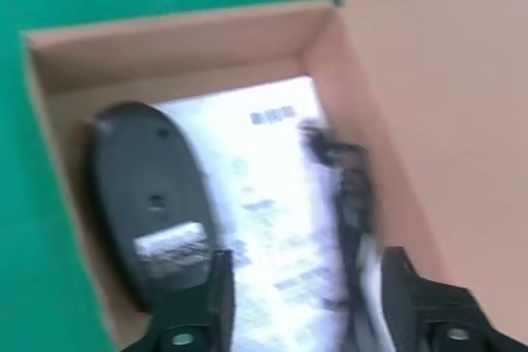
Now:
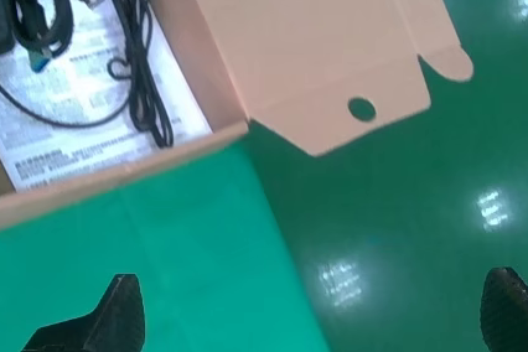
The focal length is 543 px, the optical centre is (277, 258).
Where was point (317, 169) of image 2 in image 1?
out of view
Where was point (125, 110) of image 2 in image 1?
[338, 351]
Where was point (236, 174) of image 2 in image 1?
out of view
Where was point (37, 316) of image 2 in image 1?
out of view
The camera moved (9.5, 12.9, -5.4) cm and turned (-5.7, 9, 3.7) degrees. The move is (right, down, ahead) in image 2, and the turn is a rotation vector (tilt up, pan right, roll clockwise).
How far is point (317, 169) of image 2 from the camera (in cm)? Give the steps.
In image 1: out of view, so can't triangulate
Depth ≈ 48.2 cm
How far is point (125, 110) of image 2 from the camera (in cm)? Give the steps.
In image 1: (338, 351)
Lens distortion: small
With the camera's turn undone = (338, 351) rotated by (5.7, -9, -3.7) degrees = (256, 294)
Shift in y = 294 - 110 = 184 px
Pixels from centre = 294 - 258 = 36 px
Depth = (focal length * move down - pixels from centre * move ahead) / shift = (543 * 12.9 - 36 * (-5.4)) / 184 = (7004.7 - (-194.4)) / 184 = 7199.1 / 184 = 39.1 cm
